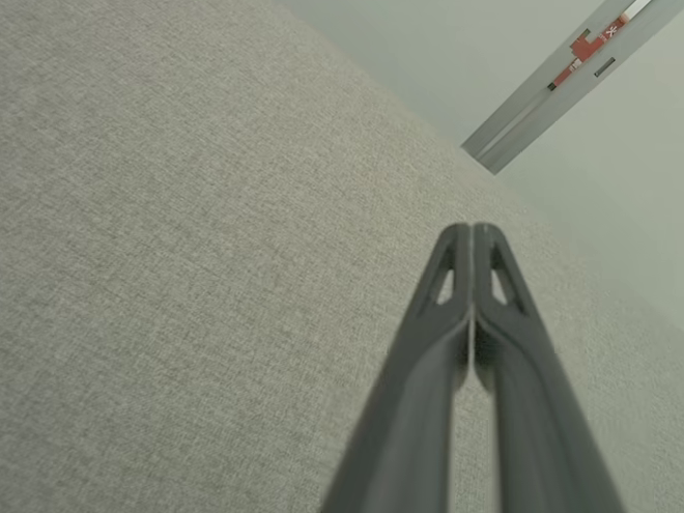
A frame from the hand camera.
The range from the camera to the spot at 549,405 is 0.06 m.
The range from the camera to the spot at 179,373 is 0.21 m.
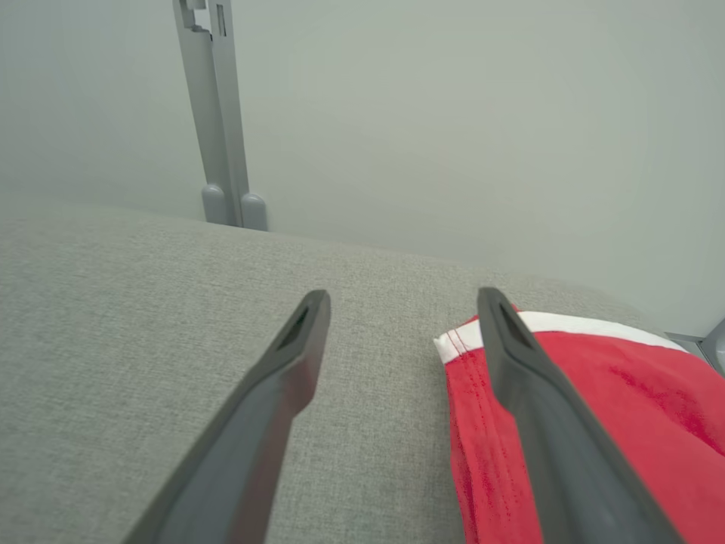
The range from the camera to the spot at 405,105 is 0.51 m.
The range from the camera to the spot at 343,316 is 0.27 m.
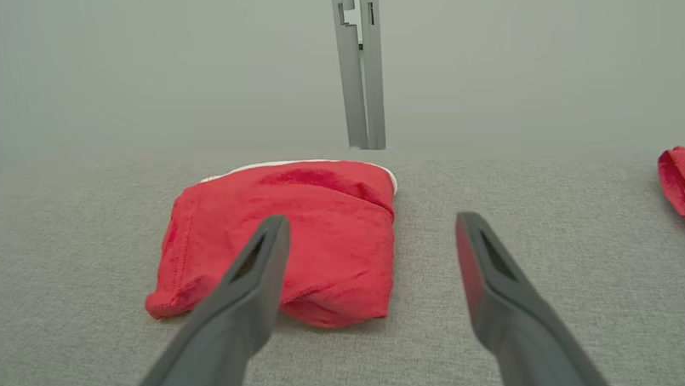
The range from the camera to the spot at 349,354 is 0.24 m.
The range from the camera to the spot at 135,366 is 0.25 m.
